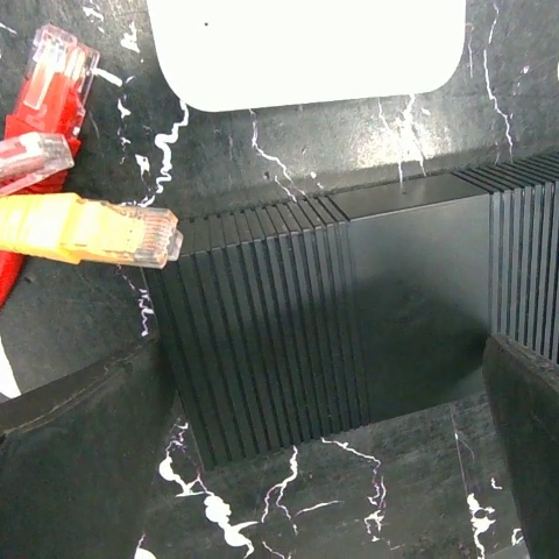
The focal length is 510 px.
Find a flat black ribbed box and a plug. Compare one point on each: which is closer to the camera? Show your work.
Flat black ribbed box: at (415, 280), depth ≈ 13.4 cm
Plug: at (106, 230), depth ≈ 11.0 cm
Depths: 11.0 < 13.4
Closer to the camera: plug
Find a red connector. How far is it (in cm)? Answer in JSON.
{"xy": [54, 76], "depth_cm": 10.9}
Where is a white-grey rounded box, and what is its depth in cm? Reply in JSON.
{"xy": [304, 47], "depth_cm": 10.9}
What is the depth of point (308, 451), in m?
0.18
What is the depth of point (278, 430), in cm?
14.4
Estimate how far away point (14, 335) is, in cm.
14.0
